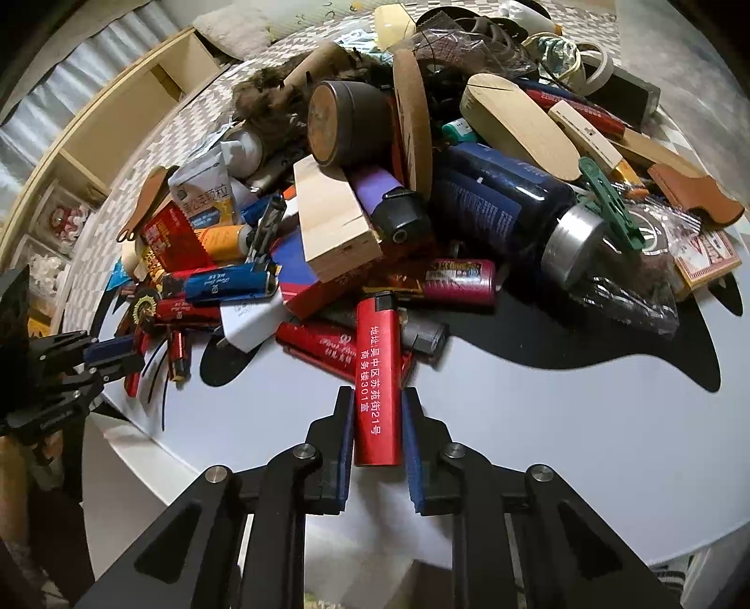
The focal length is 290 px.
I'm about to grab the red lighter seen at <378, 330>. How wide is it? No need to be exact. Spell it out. Nineteen millimetres
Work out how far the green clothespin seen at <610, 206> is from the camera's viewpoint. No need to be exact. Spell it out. Ninety-one millimetres
